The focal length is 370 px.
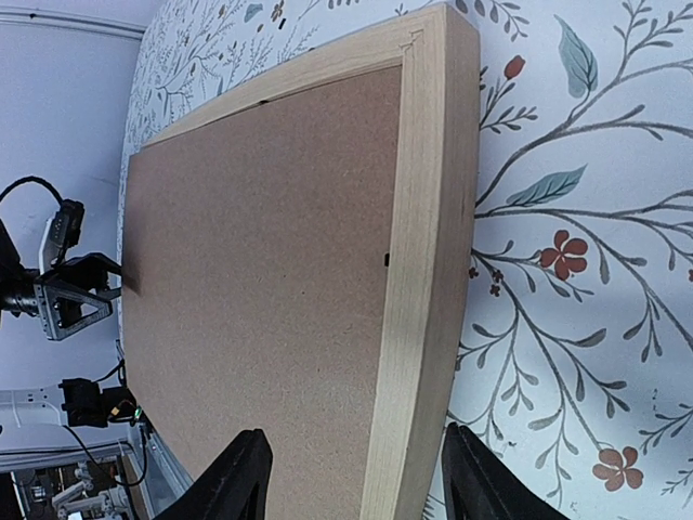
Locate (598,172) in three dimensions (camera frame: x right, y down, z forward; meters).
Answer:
(0.077, -0.026, 0.094)

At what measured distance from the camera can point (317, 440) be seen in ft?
0.56

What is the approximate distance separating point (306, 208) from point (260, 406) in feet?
0.40

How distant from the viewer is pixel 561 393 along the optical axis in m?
0.10

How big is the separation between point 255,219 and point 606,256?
0.562ft

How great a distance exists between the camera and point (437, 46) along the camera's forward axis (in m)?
0.11

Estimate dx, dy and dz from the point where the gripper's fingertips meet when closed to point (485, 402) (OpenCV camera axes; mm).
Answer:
(50, 1, 31)

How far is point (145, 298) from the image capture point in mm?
373

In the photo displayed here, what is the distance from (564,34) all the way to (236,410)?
27.0 cm

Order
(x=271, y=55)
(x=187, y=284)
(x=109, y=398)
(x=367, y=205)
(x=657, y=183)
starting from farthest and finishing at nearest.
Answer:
1. (x=109, y=398)
2. (x=187, y=284)
3. (x=271, y=55)
4. (x=367, y=205)
5. (x=657, y=183)

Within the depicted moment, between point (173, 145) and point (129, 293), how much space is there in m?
0.22

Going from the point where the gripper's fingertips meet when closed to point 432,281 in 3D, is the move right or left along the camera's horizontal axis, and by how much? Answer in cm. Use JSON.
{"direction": "right", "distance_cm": 2.5}

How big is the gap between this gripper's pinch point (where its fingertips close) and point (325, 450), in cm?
8.4

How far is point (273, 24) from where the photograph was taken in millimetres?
225

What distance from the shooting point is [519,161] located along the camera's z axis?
0.374 ft

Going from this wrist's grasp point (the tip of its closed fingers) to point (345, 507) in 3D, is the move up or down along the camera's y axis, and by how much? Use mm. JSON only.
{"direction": "down", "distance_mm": 68}

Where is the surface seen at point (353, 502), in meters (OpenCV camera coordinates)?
(0.002, 0.115, 0.149)

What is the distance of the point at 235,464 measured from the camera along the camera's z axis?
2.88 inches

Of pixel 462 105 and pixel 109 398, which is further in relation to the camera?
pixel 109 398

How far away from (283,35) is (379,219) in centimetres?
16.6

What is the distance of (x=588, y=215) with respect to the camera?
0.10 m

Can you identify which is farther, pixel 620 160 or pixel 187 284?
pixel 187 284

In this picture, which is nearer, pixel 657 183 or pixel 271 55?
pixel 657 183

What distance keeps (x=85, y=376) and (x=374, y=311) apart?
2.923 feet

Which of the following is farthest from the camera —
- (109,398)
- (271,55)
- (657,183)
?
(109,398)

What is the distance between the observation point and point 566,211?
0.338ft

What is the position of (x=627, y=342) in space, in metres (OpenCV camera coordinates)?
(0.085, 0.026, 0.088)
